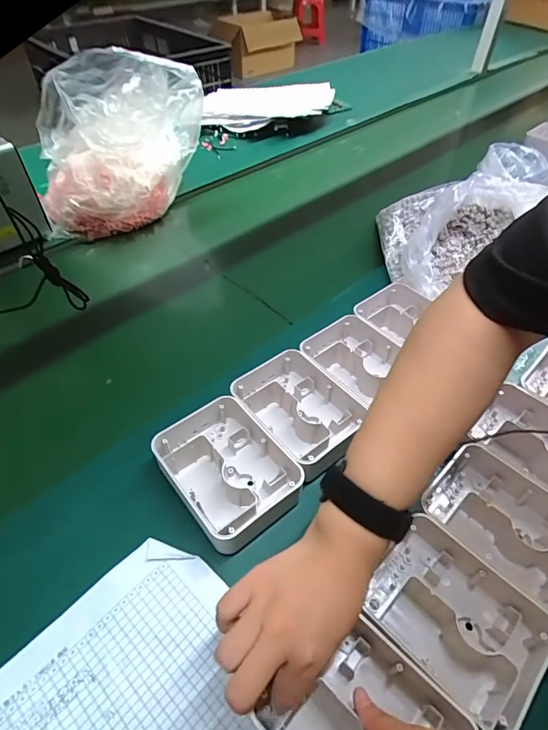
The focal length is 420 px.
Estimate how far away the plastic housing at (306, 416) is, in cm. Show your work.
Edges: (265, 362), (343, 455)
Real span ≈ 13.1 cm
Span in the image = √((343 − 265)² + (455 − 362)²) = 121 px
Distance from the camera = focal length × real span / span in the image = 420 × 13.1 / 121 = 45.5 cm
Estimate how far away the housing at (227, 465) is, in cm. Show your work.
Edges: (194, 412), (270, 525)
Real span ≈ 13.4 cm
Span in the image = √((270 − 194)² + (525 − 412)²) = 136 px
Distance from the camera = focal length × real span / span in the image = 420 × 13.4 / 136 = 41.4 cm
